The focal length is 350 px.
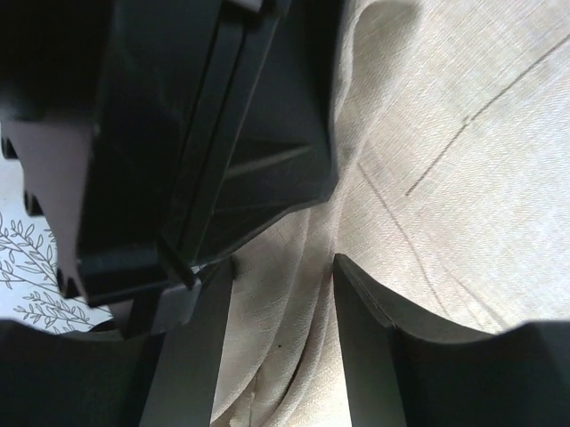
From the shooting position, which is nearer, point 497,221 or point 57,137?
point 57,137

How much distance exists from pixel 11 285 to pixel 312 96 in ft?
0.492

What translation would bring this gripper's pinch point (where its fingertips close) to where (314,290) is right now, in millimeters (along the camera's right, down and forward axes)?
(14, 13, 4)

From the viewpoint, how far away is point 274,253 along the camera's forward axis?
145 mm

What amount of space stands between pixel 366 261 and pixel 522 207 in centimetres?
8.4

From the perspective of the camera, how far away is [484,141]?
0.156 metres

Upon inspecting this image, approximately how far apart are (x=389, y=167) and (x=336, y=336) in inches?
3.40

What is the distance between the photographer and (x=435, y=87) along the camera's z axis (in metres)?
0.142

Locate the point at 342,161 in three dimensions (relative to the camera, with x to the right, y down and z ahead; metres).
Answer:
(0.022, -0.021, 0.133)

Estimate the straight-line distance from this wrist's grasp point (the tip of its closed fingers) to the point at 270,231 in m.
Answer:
0.016

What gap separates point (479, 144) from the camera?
0.156m

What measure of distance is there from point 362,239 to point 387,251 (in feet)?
0.051

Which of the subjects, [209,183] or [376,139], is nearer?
[209,183]

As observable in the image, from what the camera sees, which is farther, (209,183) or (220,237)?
(220,237)

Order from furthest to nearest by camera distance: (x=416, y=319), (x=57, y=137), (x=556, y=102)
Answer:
(x=556, y=102) > (x=416, y=319) > (x=57, y=137)

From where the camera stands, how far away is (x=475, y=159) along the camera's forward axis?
0.521 ft

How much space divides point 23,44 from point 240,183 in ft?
0.184

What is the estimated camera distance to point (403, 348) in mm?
62

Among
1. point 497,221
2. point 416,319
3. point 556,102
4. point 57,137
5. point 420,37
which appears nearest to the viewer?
point 57,137

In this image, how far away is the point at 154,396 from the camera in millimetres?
64

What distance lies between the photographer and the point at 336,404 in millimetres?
195

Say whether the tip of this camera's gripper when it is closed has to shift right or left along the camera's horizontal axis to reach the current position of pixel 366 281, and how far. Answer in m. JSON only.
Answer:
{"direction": "right", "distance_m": 0.027}

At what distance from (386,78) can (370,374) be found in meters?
0.093

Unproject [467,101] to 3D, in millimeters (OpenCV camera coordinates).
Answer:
(77, -49, 147)

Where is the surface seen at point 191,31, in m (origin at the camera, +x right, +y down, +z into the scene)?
(-0.010, -0.020, 0.038)

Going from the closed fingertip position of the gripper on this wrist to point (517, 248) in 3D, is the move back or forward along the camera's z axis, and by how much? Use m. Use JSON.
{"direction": "forward", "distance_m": 0.036}

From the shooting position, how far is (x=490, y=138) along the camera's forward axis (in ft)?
0.511
